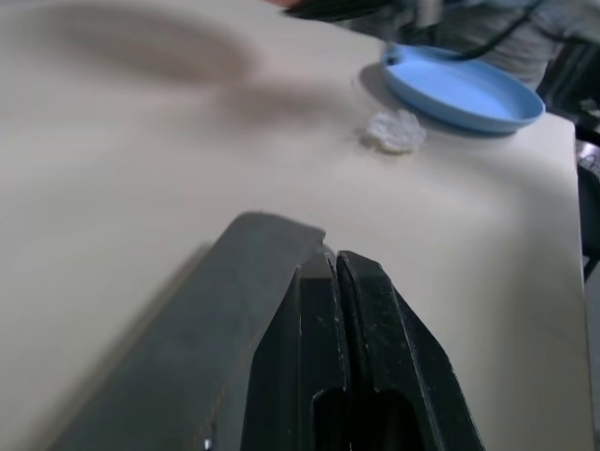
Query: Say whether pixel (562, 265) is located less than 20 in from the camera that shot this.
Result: Yes
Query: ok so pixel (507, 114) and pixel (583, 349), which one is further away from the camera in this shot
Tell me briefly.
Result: Out of pixel (507, 114) and pixel (583, 349), the one further from the camera is pixel (507, 114).
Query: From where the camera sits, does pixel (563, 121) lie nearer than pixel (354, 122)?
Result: No
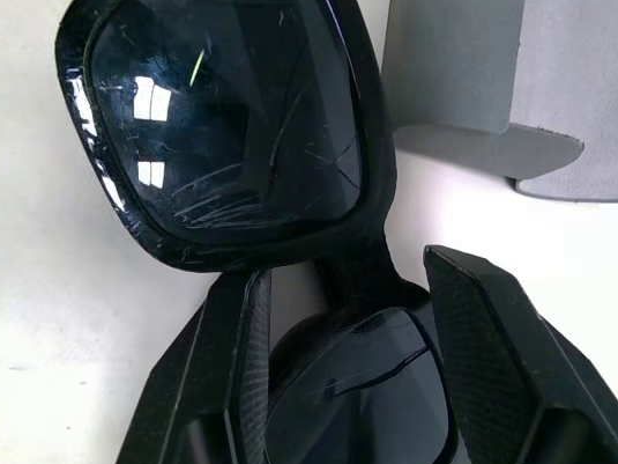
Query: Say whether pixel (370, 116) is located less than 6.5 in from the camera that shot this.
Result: Yes
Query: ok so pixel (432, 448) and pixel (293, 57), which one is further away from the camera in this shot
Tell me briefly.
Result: Out of pixel (432, 448) and pixel (293, 57), the one further from the camera is pixel (432, 448).
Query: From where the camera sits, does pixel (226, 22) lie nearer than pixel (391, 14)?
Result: Yes
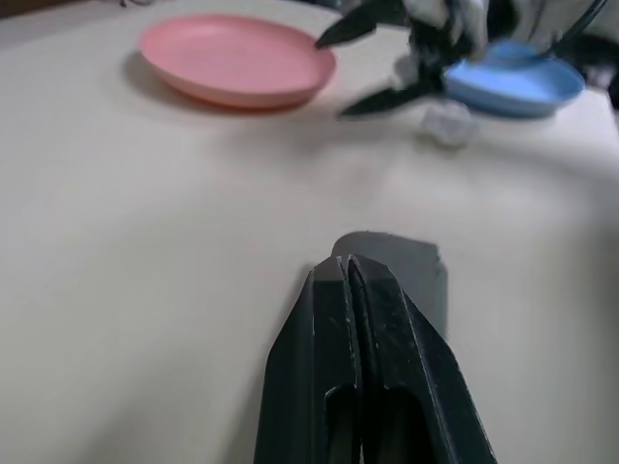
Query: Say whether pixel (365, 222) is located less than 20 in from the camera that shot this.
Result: Yes
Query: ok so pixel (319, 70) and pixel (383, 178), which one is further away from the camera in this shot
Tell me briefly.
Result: Out of pixel (319, 70) and pixel (383, 178), the one further from the camera is pixel (319, 70).
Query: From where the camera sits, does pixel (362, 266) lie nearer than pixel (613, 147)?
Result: Yes
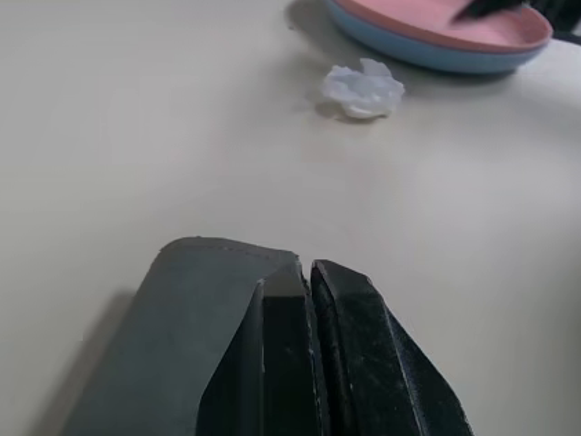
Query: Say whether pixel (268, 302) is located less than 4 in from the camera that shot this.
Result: Yes
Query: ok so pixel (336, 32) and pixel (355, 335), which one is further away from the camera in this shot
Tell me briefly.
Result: Out of pixel (336, 32) and pixel (355, 335), the one further from the camera is pixel (336, 32).
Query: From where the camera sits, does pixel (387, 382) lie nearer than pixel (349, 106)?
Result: Yes
